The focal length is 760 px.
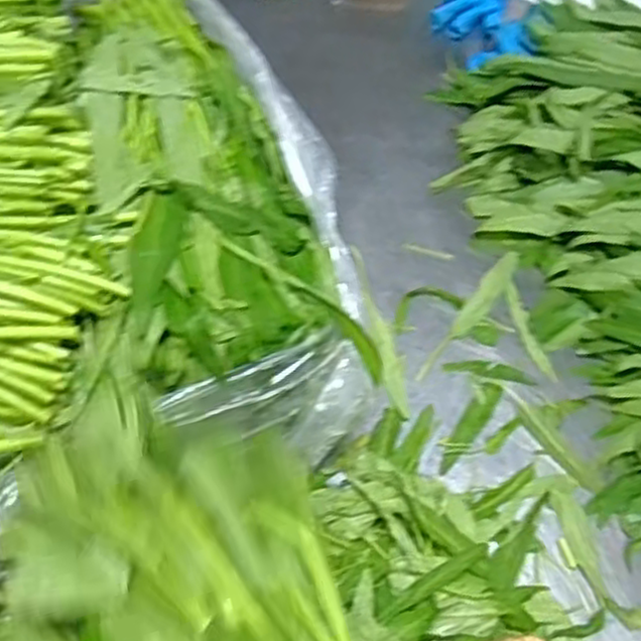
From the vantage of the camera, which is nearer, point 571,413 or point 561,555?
point 561,555

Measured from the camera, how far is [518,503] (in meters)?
0.573

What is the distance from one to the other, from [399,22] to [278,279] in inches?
20.68

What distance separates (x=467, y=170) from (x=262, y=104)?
0.270 meters

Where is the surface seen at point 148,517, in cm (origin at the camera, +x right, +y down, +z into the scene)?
(-6.8, 7.8, 29.8)

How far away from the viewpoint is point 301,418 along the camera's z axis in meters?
0.498

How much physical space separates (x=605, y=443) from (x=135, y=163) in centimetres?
41.6

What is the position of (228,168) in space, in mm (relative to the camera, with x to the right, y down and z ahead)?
(-63, -103, 517)

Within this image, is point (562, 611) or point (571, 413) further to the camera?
point (571, 413)

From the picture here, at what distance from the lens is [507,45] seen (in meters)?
0.817

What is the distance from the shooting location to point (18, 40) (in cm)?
53.5

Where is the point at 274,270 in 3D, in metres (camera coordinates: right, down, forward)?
(-0.029, -0.032, 0.488)

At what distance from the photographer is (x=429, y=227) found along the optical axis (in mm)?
718

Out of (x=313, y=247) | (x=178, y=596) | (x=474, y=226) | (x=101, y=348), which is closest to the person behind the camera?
(x=178, y=596)

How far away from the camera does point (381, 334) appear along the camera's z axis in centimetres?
64.3

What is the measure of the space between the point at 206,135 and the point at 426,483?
29.4 centimetres

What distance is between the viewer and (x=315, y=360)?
1.592ft

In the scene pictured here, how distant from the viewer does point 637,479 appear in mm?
592

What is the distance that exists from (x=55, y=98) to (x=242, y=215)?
0.511 feet

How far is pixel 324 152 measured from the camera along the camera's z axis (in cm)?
54.6

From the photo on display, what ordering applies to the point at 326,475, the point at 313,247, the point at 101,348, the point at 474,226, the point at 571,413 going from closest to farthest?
the point at 101,348, the point at 313,247, the point at 326,475, the point at 571,413, the point at 474,226

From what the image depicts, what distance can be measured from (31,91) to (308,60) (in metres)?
0.406

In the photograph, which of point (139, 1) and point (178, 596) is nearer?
point (178, 596)
